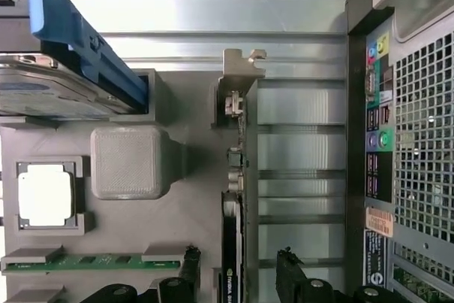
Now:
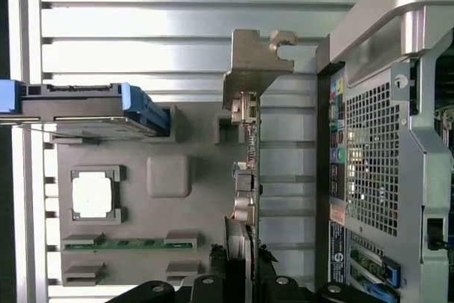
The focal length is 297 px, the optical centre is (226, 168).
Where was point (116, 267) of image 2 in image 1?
[78, 292]
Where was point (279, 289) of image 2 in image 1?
on the gripper
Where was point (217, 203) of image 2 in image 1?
[215, 206]
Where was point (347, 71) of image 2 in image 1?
[396, 21]
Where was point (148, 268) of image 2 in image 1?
hidden
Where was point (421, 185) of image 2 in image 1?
out of view
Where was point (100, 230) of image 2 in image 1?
[58, 242]
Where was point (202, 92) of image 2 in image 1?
[194, 59]
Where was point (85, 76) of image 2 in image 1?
hidden
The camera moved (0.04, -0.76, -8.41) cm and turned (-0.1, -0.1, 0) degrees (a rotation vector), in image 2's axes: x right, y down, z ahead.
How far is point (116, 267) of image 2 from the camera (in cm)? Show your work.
Same point in image 1: (78, 292)
Lens distortion: small
Without the rotation = (78, 292) rotated by (0.1, 0.1, 0) degrees = (79, 291)
Parallax in x = 79 − 116 = -37 px
Pixels from centre = 79 − 226 = -147 px
Depth = (focal length × move right − pixels from centre × move ahead) ÷ parallax = (297 × 0.04 − (-147) × (-8.41)) ÷ (-37) = (11.88 − 1236.27) ÷ (-37) = -1224.39 ÷ (-37) = 33.1 cm
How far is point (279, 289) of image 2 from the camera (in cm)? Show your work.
Same point in image 1: it moves with the camera, so can't triangulate
Depth ≈ 10.0 cm
